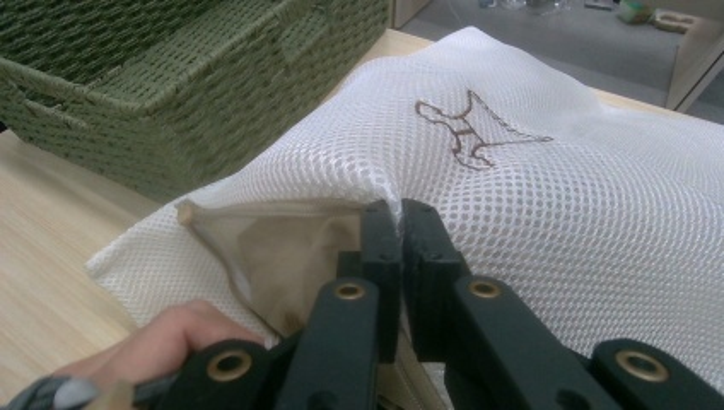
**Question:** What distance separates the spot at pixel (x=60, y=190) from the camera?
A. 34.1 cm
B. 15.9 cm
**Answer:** A

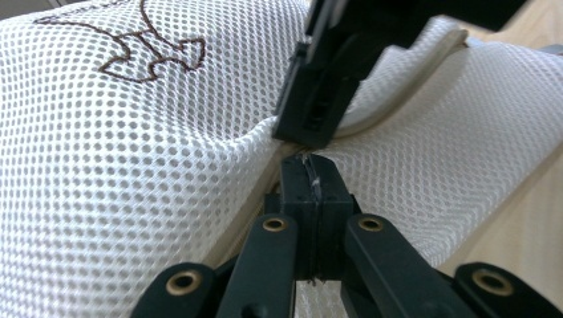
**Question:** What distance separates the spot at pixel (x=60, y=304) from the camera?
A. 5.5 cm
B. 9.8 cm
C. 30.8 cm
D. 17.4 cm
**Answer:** B

